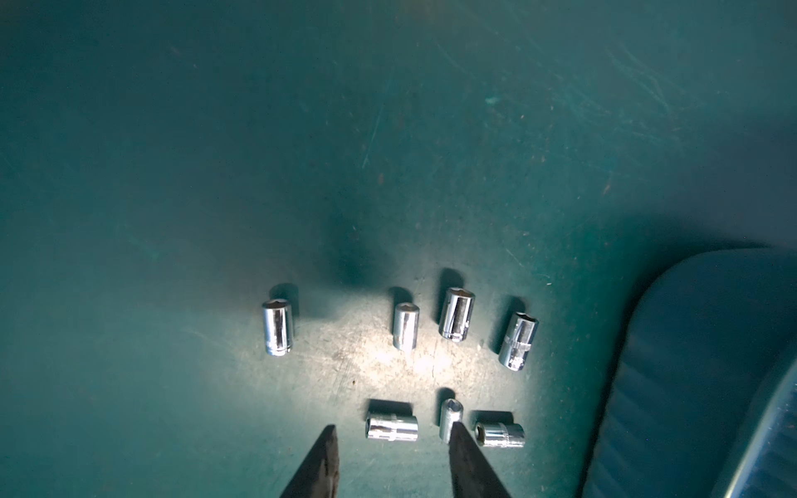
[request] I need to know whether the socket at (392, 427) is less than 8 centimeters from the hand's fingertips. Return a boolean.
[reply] True
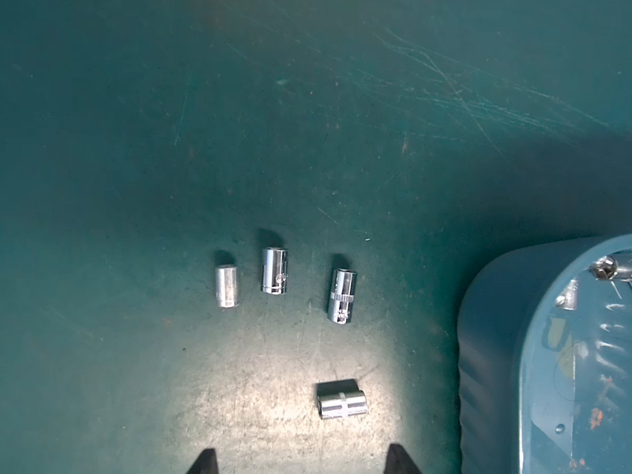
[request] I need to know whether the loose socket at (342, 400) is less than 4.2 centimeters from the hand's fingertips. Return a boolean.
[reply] False
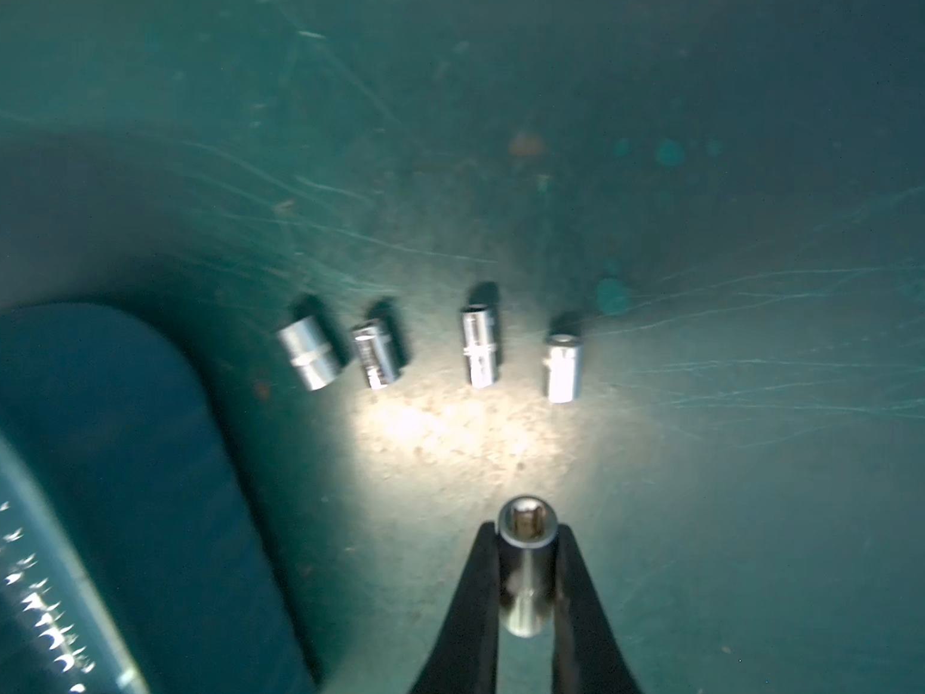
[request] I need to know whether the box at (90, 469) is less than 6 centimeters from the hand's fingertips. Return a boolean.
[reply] False
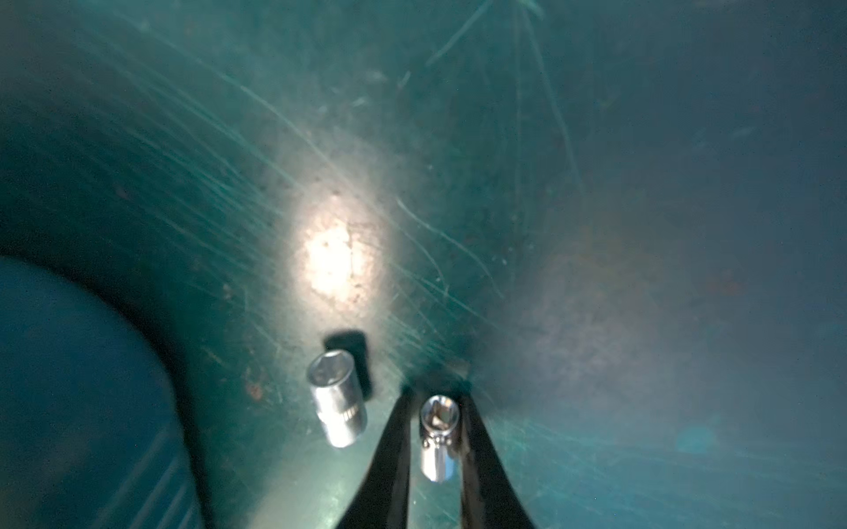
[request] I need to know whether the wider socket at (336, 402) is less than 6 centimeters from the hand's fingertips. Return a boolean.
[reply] True
